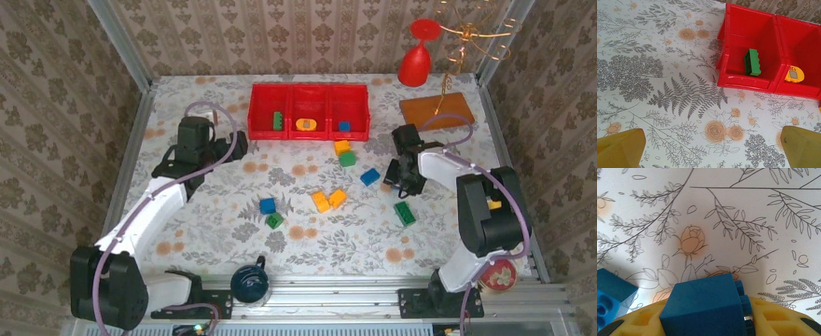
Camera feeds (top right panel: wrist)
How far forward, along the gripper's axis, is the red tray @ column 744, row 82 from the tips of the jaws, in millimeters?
176 mm.
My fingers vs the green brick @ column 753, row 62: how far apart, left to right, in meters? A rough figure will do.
Right by 0.09 m.
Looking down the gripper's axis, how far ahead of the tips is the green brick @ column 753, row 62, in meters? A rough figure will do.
0.22 m.
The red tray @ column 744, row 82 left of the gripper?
No.
